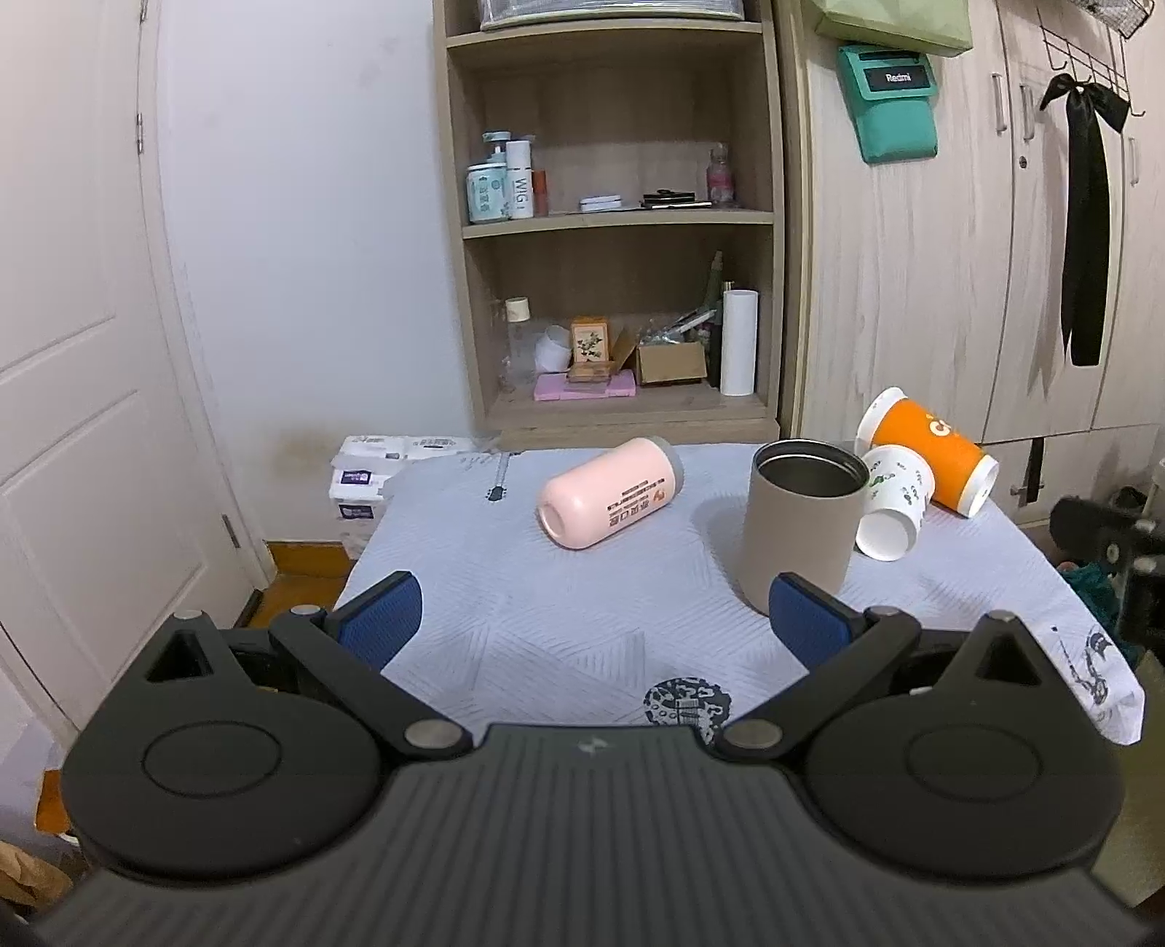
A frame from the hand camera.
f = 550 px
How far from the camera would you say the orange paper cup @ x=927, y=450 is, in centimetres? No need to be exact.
43 cm
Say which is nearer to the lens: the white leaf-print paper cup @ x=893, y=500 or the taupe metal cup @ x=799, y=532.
the taupe metal cup
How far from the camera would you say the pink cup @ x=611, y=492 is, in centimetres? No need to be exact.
41 cm
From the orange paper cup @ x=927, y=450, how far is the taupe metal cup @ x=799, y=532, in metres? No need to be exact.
0.23 m
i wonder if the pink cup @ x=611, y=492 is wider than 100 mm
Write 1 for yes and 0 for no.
0
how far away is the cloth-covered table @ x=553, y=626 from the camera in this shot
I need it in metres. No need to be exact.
0.35 m
